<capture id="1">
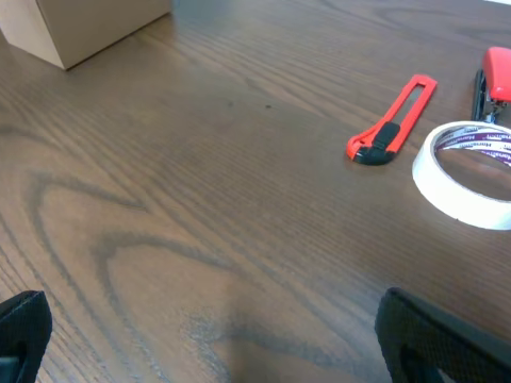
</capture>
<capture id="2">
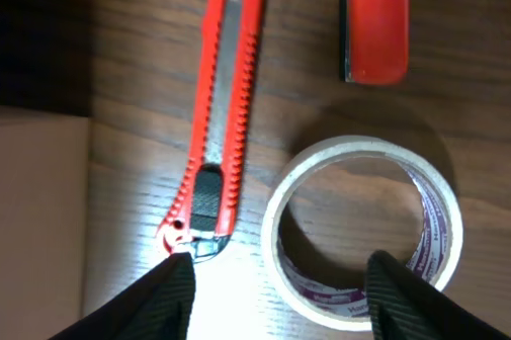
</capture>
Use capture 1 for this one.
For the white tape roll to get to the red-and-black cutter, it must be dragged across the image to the left.
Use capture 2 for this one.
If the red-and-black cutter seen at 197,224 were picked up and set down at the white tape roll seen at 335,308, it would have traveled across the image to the right.
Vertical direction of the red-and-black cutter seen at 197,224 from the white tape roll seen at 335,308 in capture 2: up
